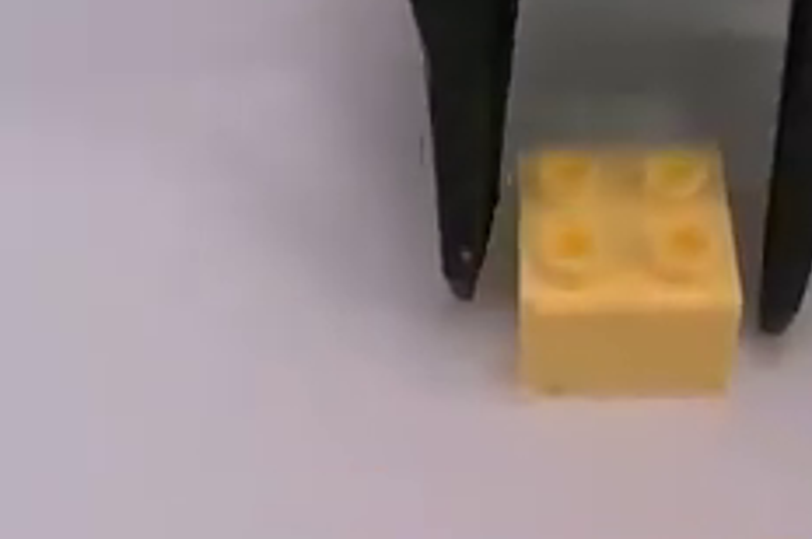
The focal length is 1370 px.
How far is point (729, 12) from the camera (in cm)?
27.6
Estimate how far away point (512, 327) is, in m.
0.219
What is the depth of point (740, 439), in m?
0.205
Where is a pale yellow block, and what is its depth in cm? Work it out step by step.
Pixel: (631, 302)
Opposite edges: (519, 271), (736, 271)
Span in the image = 736 - 519 = 217 px
True span ≈ 3.2 cm
Distance = focal length * true span / span in the image = 1370 * 3.2 / 217 = 20.2 cm
